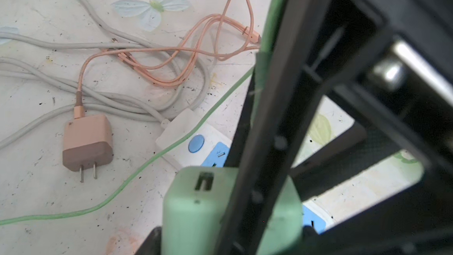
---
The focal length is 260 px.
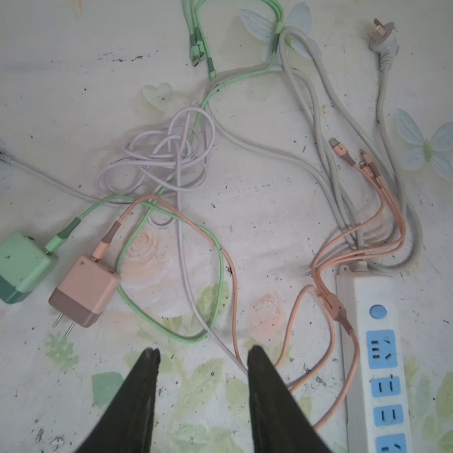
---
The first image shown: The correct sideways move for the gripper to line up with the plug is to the left.
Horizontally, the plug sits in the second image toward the left.
